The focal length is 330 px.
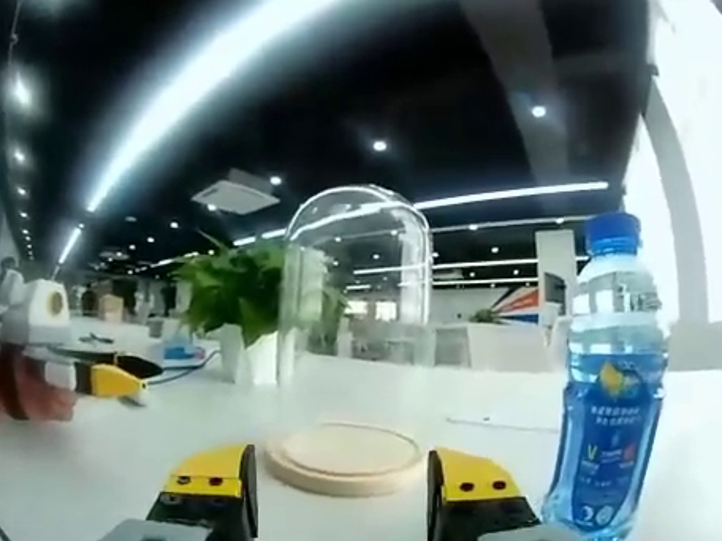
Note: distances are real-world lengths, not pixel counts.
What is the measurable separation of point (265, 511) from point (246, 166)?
12.790ft

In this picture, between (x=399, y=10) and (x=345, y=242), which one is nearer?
(x=345, y=242)

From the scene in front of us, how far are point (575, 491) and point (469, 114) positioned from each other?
3.186 metres

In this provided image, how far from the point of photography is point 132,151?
9.568 ft

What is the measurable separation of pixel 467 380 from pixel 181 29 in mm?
2717

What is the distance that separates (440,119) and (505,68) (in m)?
0.851

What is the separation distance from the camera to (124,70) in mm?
1885

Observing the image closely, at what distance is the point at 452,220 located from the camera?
4834mm

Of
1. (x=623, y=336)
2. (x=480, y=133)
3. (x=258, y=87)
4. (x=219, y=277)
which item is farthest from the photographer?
(x=480, y=133)

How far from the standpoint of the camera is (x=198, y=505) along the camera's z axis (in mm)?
55

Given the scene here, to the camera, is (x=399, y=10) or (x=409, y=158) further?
(x=409, y=158)

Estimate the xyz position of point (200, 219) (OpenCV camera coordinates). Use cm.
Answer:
(-247.2, -82.3, 472.3)

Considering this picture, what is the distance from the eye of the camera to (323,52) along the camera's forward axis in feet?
7.098

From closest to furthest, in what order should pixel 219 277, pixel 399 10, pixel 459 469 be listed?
pixel 459 469 → pixel 219 277 → pixel 399 10

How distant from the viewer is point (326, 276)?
0.302 metres

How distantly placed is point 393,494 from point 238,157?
3.790 metres

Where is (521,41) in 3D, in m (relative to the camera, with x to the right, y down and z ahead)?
(1.205, -1.724, 1.857)

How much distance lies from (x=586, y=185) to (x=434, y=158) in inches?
79.88

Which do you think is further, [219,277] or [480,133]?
[480,133]

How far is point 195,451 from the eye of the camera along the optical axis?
0.274 metres

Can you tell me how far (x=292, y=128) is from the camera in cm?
304.0

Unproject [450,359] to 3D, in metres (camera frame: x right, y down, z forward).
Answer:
(0.609, 0.599, 2.153)

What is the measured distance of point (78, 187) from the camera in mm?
3305
